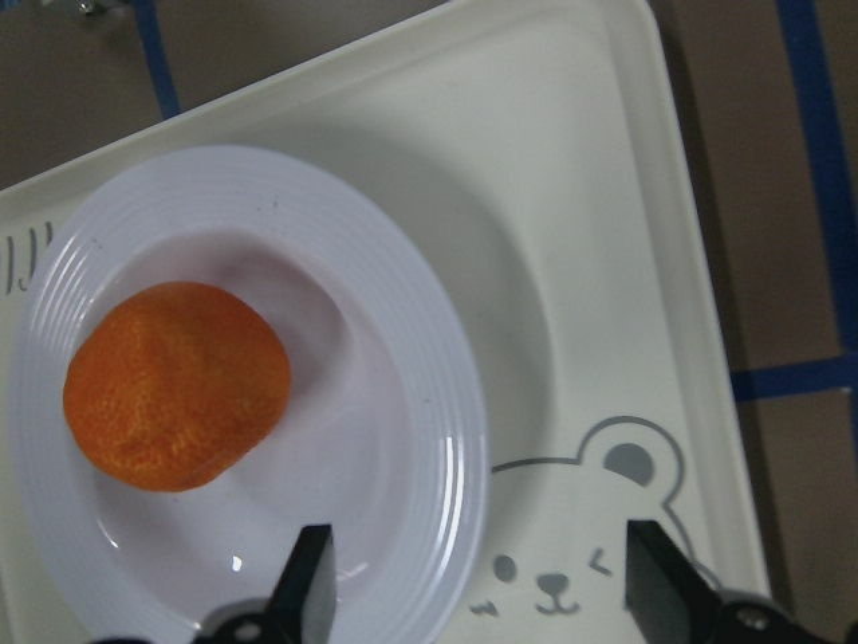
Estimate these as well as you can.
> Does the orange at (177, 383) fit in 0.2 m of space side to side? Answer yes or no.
Yes
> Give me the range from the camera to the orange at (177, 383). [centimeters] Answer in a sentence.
The distance between the lens and the orange at (177, 383) is 20.8 cm.
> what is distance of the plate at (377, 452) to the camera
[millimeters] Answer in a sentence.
The plate at (377, 452) appears at a camera distance of 245 mm.
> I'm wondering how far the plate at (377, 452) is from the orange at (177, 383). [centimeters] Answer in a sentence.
A straight line from the orange at (177, 383) to the plate at (377, 452) would be 7.9 cm long.
